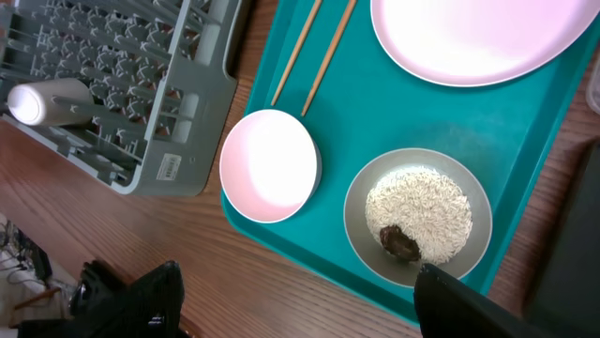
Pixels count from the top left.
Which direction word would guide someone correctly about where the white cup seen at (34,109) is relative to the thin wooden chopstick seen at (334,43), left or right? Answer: Left.
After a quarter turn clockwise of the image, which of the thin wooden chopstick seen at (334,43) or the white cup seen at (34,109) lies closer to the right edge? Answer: The thin wooden chopstick.
